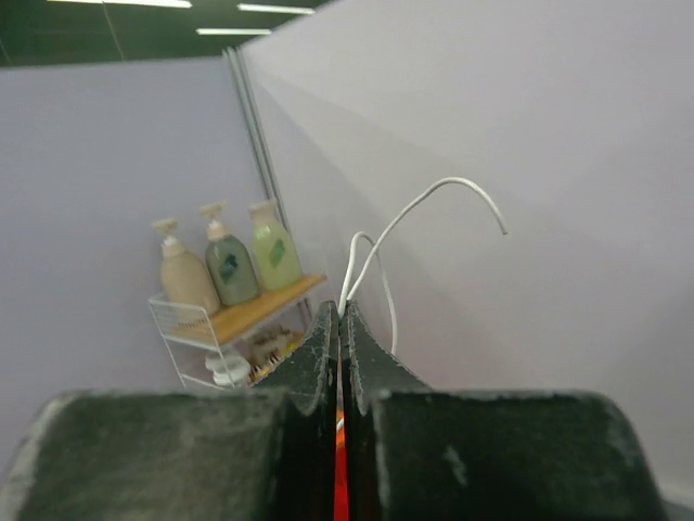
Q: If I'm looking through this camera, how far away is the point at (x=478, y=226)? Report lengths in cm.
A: 78.3 cm
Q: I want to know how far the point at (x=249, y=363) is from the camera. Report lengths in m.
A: 0.890 m
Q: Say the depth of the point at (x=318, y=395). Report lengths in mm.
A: 74 mm
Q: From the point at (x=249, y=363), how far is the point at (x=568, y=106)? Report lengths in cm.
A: 74.1 cm
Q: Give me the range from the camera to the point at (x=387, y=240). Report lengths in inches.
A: 36.8 in
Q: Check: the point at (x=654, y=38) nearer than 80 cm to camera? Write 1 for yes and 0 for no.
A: 1
